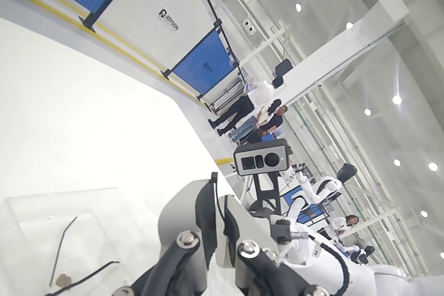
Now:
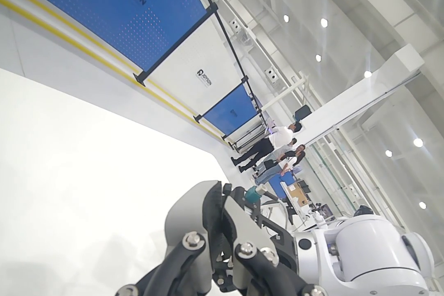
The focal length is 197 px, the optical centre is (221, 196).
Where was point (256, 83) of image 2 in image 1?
[233, 37]
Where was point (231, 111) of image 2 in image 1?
[204, 65]
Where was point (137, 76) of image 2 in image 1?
[84, 20]
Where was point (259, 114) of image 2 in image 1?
[237, 71]
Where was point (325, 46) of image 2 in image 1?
out of view
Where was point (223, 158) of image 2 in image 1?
[200, 120]
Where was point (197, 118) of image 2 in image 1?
[165, 74]
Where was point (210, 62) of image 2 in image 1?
[175, 0]
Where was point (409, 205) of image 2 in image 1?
[384, 163]
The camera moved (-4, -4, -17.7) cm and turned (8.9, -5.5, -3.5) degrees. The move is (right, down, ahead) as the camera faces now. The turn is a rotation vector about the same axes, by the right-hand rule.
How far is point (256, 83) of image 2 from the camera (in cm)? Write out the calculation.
Match in image 1: (233, 37)
Lens distortion: too large to triangulate
Depth ≈ 519.0 cm
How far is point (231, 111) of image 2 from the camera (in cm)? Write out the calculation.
Match in image 1: (204, 65)
Lens distortion: small
Corrected for the turn = (204, 65) rotated by (-8.9, 5.5, 3.5) degrees = (230, 105)
Parallax in y = 105 - 111 = -6 px, too small to triangulate
Depth ≈ 387.5 cm
